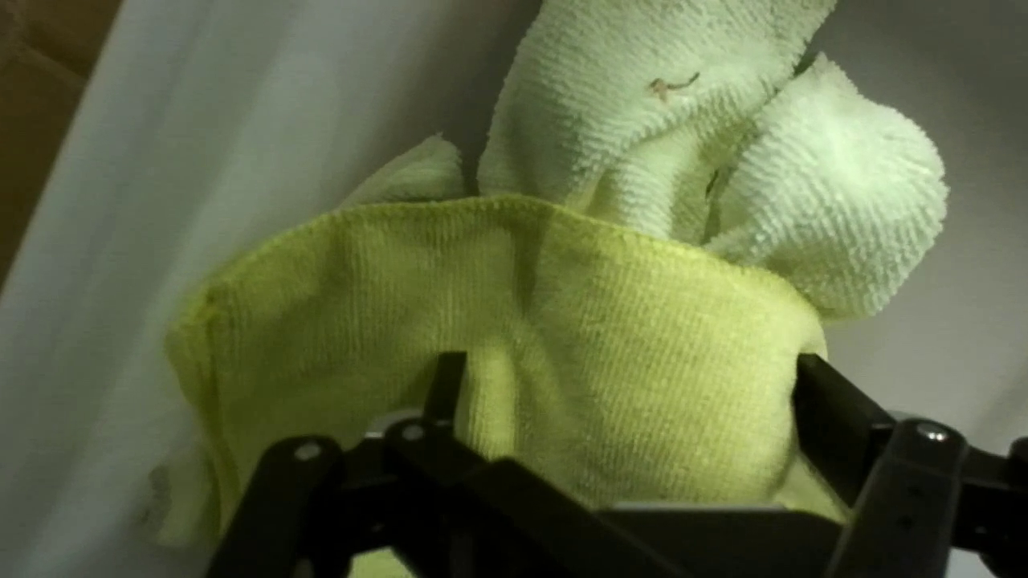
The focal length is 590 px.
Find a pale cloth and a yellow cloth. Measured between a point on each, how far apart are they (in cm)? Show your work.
Pale cloth: at (643, 120), depth ≈ 14.1 cm
Yellow cloth: at (626, 304), depth ≈ 13.1 cm
Difference across the image ≈ 4.4 cm
Depth difference = 14.1 - 13.1 = 1.0 cm
Total distance = sqrt(difference across the image^2 + depth difference^2) = sqrt(4.4^2 + 1.0^2) = 4.5 cm
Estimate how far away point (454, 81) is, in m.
0.176
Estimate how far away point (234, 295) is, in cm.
14.7
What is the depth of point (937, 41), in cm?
16.6
